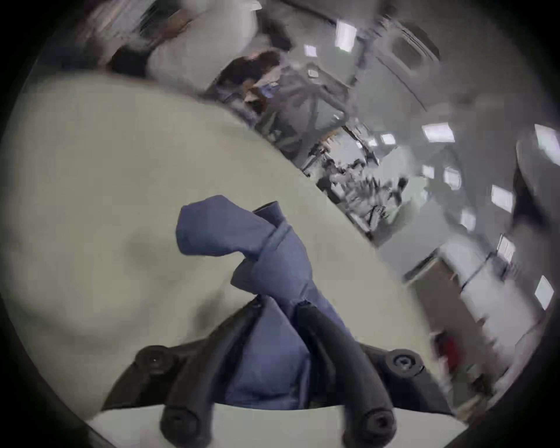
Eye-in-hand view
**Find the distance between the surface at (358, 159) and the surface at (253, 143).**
323.9 centimetres

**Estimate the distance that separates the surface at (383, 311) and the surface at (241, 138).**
84.0 centimetres

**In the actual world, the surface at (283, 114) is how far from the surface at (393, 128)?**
750.5 centimetres

